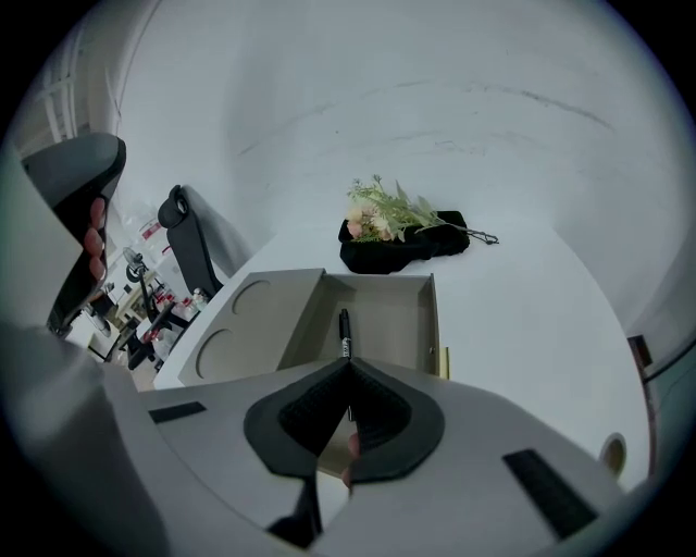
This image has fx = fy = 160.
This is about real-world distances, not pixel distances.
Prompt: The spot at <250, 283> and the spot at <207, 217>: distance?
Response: 0.748m.

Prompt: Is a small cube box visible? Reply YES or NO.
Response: NO.

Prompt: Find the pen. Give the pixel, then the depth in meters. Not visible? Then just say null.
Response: <344, 331>, 0.222m

